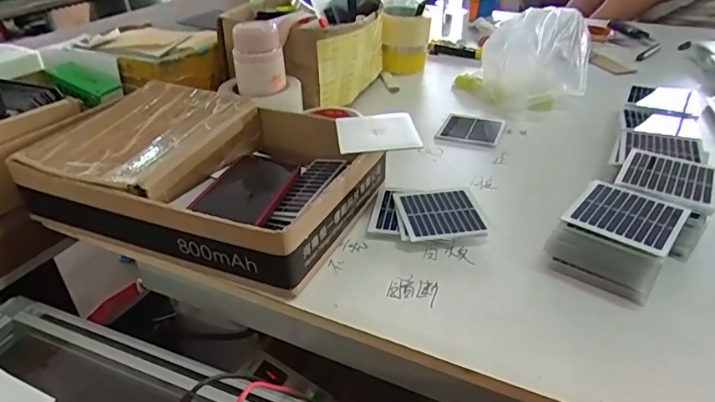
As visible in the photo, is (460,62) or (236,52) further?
(460,62)

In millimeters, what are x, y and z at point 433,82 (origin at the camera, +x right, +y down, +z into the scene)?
(140, -218, 933)

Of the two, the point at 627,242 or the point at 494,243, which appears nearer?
the point at 627,242

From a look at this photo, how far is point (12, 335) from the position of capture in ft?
1.826

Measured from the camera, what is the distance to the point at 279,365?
63.1cm

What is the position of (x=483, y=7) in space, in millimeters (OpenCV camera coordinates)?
(325, -500, 1306)

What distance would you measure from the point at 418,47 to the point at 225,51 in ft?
1.176

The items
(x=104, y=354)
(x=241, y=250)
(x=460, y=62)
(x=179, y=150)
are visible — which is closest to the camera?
(x=241, y=250)

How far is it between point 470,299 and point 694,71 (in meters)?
0.907

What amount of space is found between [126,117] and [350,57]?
33.7cm

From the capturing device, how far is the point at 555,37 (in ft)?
2.547

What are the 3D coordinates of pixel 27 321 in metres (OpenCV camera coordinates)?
(-0.356, 0.130, 0.545)

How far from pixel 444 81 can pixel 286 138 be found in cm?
40.0

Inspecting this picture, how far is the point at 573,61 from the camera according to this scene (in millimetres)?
785

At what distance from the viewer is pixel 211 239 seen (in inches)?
18.02

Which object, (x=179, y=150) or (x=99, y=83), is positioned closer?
(x=179, y=150)

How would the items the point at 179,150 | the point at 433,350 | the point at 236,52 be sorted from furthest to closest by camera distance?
the point at 236,52 → the point at 179,150 → the point at 433,350

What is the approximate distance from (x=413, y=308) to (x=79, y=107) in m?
0.527

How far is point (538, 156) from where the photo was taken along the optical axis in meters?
0.732

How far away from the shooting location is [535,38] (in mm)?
769

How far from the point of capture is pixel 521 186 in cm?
72.8

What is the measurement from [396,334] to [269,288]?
0.126 meters

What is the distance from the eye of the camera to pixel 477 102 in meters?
0.879
